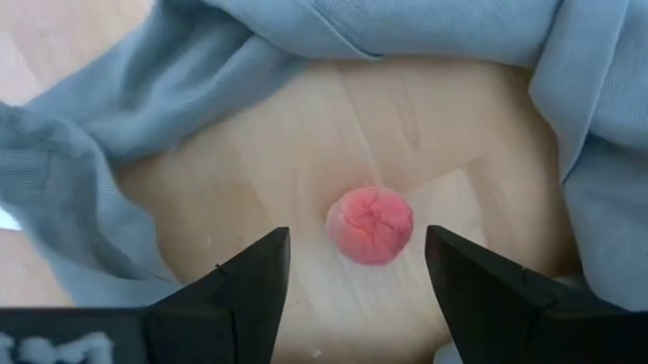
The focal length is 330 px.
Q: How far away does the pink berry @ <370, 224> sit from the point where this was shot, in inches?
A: 4.3 in.
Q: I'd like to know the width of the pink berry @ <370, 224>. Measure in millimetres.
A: 27 mm.
